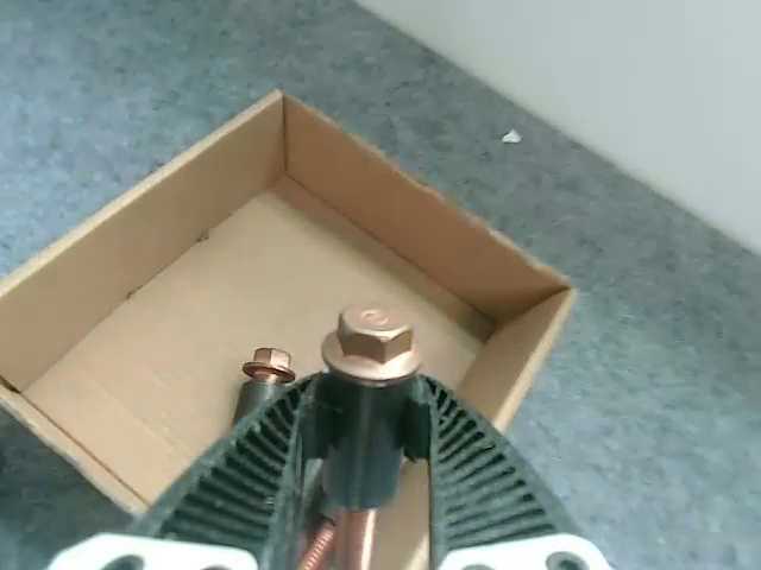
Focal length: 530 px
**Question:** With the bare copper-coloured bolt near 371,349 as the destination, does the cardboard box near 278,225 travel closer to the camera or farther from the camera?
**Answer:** Closer.

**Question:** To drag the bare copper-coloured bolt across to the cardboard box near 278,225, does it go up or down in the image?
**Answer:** Up.

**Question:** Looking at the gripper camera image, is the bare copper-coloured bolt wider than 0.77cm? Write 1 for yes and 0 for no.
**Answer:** 1

